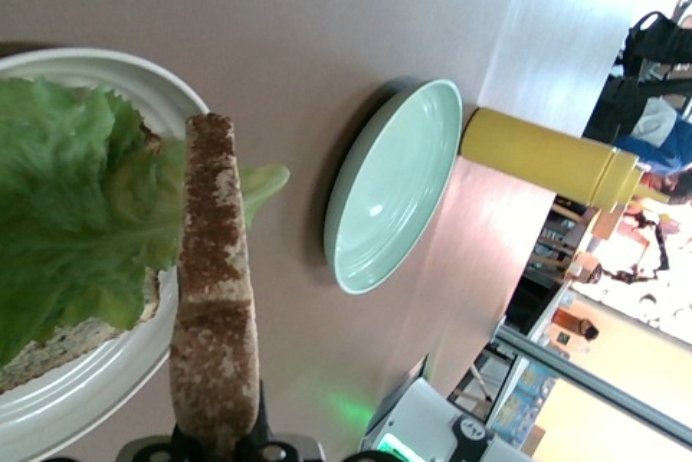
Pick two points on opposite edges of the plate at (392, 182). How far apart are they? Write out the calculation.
True size ~ 18.8 cm
Opposite edges: (338, 280), (446, 80)
Apparent size = sqrt((446 - 338)**2 + (280 - 80)**2) = 227 px
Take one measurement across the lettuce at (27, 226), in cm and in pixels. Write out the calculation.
True size ~ 9.4 cm
Opposite edges: (19, 351), (37, 79)
Apparent size = sqrt((37 - 19)**2 + (351 - 79)**2) = 273 px
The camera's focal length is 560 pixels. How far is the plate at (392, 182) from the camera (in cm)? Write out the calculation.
Distance = focal length * true size / apparent size = 560 * 18.8 / 227 = 46.4 cm
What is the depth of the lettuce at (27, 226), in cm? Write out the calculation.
Distance = focal length * true size / apparent size = 560 * 9.4 / 273 = 19.3 cm
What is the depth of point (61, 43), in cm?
21.9
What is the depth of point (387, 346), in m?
0.747
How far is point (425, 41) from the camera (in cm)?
45.7
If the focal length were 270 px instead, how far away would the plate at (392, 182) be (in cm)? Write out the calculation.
Distance = focal length * true size / apparent size = 270 * 18.8 / 227 = 22.4 cm
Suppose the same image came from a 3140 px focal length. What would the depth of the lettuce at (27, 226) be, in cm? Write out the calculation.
Distance = focal length * true size / apparent size = 3140 * 9.4 / 273 = 108.1 cm
